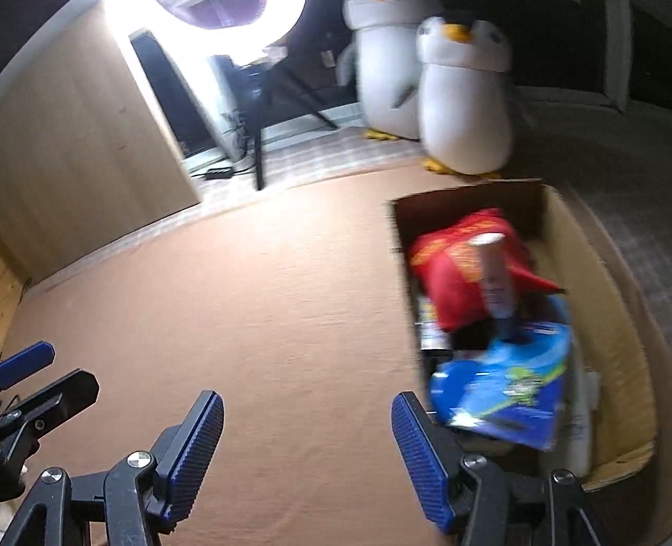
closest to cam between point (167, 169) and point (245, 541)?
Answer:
point (245, 541)
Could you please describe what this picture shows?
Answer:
Black gripper fingers with blue ridged pads reach over a brown surface beside an open cardboard box of assorted items, with penguin figures and a bright lamp on a stand in the background.
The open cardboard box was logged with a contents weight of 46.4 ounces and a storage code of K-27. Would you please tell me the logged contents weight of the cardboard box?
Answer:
46.4 ounces
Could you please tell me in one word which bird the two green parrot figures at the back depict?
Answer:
Penguins
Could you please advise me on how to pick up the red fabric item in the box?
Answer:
Gently pinch a loose fold of the fabric and lift it straight up.
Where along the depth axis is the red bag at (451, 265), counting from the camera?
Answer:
about 22.7 cm
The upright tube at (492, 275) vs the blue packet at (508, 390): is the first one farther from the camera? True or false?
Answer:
true
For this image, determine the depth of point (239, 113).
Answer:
about 47.9 cm
